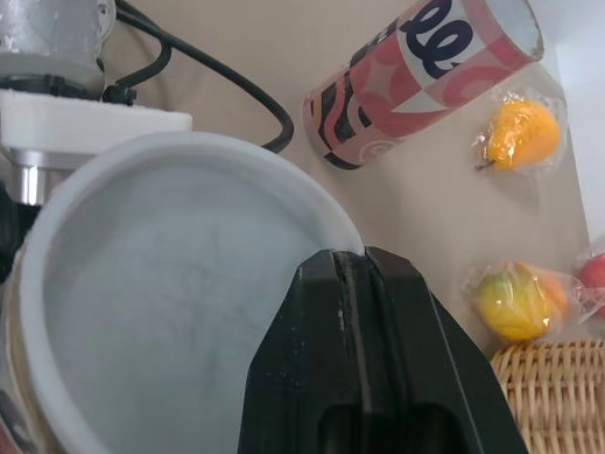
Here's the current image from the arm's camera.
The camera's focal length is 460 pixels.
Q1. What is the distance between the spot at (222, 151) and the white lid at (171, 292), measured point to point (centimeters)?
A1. 3.2 centimeters or so.

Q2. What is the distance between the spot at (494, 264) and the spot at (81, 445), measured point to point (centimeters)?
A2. 43.6 centimeters or so.

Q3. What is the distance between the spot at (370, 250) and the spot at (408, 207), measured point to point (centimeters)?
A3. 30.3 centimeters or so.

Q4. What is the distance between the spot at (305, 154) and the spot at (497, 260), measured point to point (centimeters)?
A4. 23.9 centimeters or so.

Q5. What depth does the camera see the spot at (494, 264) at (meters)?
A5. Estimated at 0.441 meters.

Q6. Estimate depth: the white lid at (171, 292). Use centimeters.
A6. Estimated at 9.8 centimeters.

